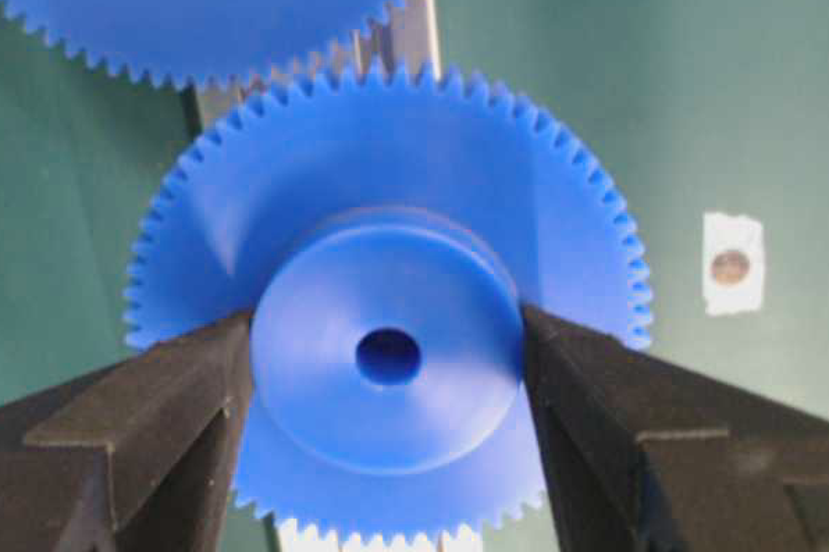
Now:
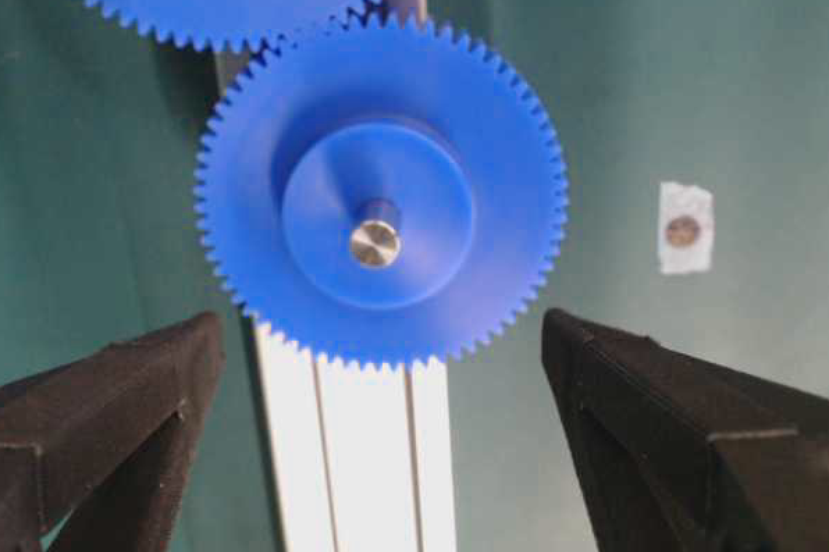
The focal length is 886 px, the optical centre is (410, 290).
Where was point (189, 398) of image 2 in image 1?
on the gripper
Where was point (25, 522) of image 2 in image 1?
on the gripper
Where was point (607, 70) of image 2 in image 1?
[639, 88]
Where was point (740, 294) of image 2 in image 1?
[797, 334]
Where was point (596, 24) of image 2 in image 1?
[625, 36]
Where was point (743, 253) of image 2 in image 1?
[799, 289]
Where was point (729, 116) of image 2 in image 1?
[781, 135]
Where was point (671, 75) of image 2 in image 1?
[713, 92]
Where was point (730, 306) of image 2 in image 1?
[786, 348]
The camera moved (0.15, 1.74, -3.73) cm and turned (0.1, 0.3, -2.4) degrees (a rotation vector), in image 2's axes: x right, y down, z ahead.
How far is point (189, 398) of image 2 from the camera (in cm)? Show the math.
Same point in image 1: it moves with the camera, so can't triangulate
Depth ≈ 14.7 cm
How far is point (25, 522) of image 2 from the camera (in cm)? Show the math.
Same point in image 1: it moves with the camera, so can't triangulate
Depth ≈ 9.5 cm
